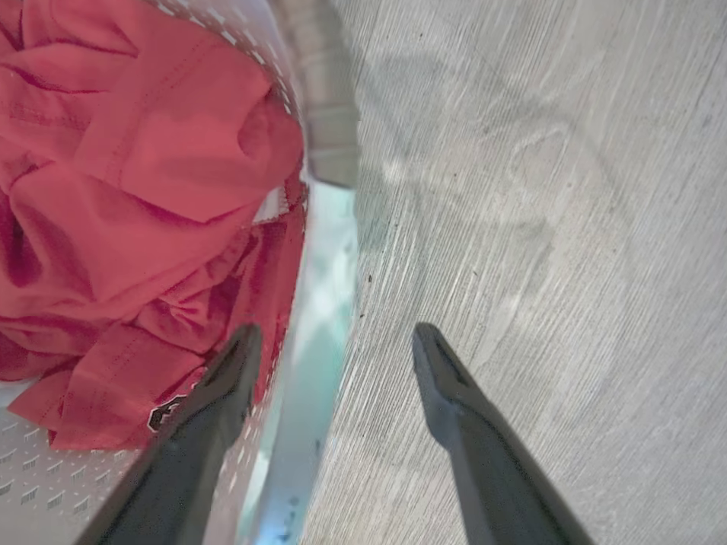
Find the distance between the spot at (687, 292) and the camera. -> 26.0 cm.
what depth is the spot at (18, 480) at -> 16.6 cm.
Distance of the spot at (80, 113) from the lens? -> 15.6 cm.
How far into the scene is the spot at (359, 90), counting from the camera? -> 21.6 cm.
